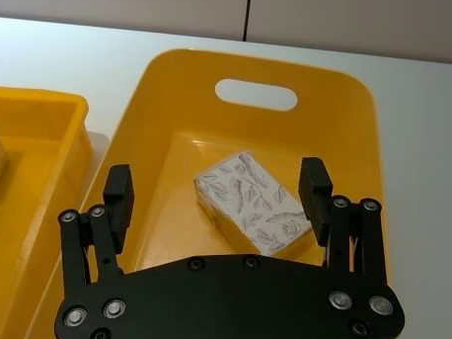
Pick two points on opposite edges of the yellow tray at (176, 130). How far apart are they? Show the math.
Real size ≈ 22.7 cm
Edges: (99, 170), (375, 119)
Size in pixels = √((375 − 99)² + (170 − 119)²) = 281 px
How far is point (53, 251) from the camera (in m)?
0.34
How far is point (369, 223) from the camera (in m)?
0.15
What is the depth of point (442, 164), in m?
0.43
